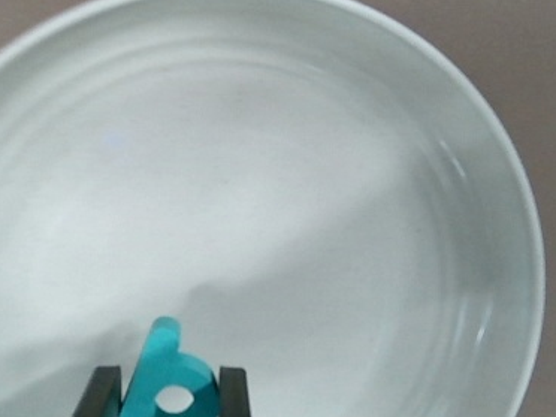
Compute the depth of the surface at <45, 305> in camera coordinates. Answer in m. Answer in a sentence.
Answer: The camera is separated from the surface at <45, 305> by 0.169 meters.
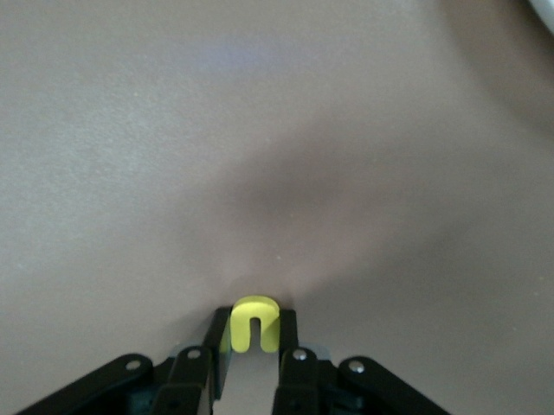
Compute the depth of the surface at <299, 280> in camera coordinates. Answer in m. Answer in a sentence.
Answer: The camera is separated from the surface at <299, 280> by 0.157 meters.
